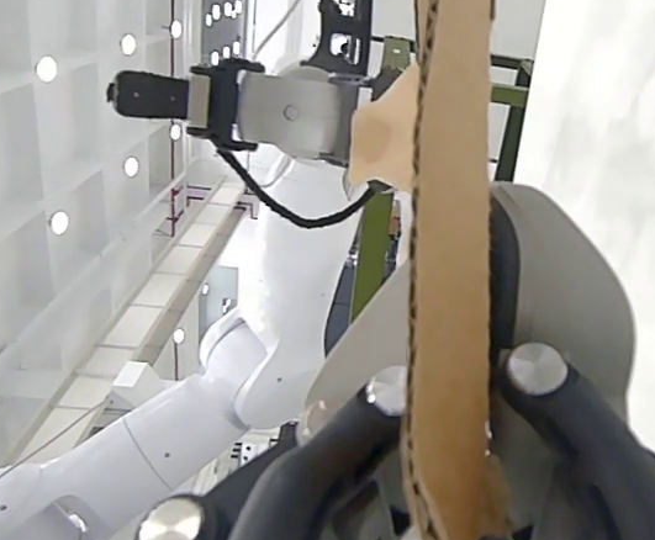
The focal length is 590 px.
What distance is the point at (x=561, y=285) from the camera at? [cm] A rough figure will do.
I'd say 10 centimetres.
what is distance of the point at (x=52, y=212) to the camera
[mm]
Looks like 6445 millimetres.
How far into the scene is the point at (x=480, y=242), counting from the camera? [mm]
Close to 88 millimetres.
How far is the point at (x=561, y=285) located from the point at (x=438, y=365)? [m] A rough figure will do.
About 0.03 metres apart.
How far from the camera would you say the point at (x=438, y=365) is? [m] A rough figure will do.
0.08 metres or so.
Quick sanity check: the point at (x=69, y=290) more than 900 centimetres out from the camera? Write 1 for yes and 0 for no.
0
